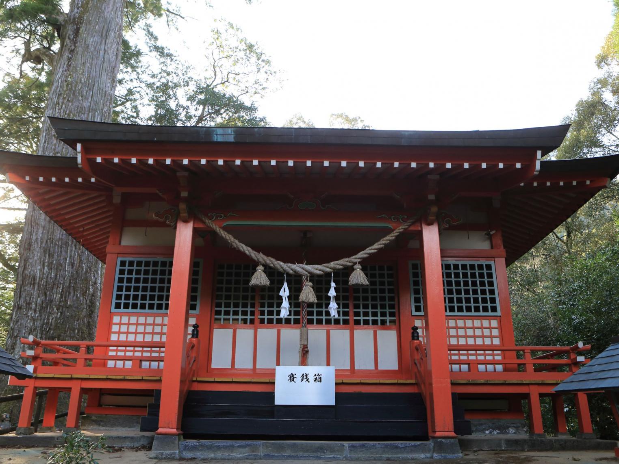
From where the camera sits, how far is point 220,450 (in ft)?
19.5

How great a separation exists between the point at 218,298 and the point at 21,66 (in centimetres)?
1340

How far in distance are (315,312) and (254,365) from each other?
131 cm

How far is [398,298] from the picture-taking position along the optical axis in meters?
8.05

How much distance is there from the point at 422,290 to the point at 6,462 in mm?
5817

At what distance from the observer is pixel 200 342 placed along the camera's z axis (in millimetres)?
7741

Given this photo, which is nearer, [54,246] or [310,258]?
[310,258]

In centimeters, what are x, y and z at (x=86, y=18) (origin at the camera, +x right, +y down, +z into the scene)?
(-639, -612, 1389)

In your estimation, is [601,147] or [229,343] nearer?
[229,343]

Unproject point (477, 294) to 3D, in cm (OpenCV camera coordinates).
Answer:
(272, 102, 795)

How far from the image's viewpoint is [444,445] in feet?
19.7

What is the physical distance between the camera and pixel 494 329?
7856mm

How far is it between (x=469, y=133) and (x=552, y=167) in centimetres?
158

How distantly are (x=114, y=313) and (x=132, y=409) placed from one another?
60.3 inches

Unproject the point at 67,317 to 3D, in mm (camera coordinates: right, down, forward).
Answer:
(-5706, 2019, 11441)

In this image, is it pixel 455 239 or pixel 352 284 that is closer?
pixel 352 284

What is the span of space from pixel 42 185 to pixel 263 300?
3.85 meters

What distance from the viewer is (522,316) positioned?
17.0 m

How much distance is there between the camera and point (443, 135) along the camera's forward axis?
6.22m

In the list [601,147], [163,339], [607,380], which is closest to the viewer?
[607,380]

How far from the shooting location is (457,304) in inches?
313

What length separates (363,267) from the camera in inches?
330

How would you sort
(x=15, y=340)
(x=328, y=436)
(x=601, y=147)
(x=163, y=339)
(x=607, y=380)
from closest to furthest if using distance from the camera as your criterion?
(x=607, y=380) → (x=328, y=436) → (x=163, y=339) → (x=15, y=340) → (x=601, y=147)
